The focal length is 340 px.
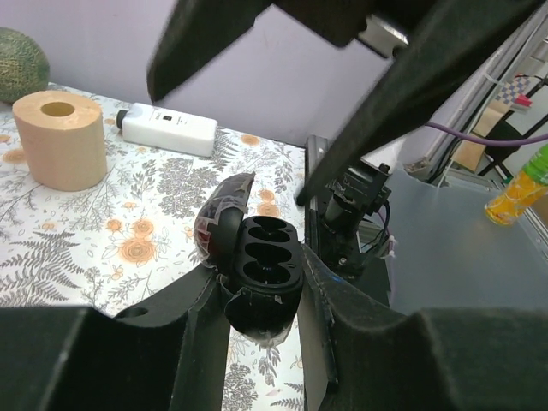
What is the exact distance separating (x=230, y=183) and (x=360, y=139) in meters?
0.050

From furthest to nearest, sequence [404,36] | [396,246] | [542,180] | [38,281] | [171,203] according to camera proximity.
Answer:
[542,180] > [396,246] > [171,203] > [38,281] > [404,36]

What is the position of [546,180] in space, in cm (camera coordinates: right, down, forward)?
(53.2, -5.4, 63.2)

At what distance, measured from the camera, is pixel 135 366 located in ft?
0.101

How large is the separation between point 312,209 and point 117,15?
1.734 ft

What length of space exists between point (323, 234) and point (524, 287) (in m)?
0.387

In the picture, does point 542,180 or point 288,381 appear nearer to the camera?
point 288,381

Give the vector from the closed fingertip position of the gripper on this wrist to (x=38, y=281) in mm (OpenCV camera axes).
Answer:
(-264, 66, 236)

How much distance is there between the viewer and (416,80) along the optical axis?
9.0 centimetres

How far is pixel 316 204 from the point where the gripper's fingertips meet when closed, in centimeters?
45.1

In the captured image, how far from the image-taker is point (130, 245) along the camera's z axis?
1.487ft

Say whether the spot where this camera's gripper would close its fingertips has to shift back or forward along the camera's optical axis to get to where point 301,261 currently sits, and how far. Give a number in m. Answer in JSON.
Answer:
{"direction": "back", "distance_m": 0.036}

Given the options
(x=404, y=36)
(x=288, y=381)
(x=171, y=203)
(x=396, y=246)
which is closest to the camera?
(x=288, y=381)

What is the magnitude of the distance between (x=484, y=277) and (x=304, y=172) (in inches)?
14.92

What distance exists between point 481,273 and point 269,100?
1.764 ft

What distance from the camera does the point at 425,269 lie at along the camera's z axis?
0.567 metres

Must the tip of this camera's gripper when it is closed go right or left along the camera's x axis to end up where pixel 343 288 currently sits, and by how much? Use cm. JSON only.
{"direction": "right", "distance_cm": 2.2}

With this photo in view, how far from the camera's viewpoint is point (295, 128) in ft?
2.574

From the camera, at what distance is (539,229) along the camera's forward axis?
0.743 meters

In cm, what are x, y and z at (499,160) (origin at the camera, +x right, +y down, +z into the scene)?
(122.1, -25.2, 174.4)

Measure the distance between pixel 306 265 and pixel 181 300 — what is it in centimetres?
4.5

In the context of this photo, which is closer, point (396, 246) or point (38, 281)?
point (38, 281)

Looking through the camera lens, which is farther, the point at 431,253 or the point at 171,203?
the point at 431,253

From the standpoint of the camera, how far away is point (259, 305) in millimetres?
95

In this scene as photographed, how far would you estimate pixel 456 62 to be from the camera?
0.297 ft

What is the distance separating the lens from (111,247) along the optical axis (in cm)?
44.3

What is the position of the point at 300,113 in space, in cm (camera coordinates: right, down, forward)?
(7.6, -21.5, 75.9)
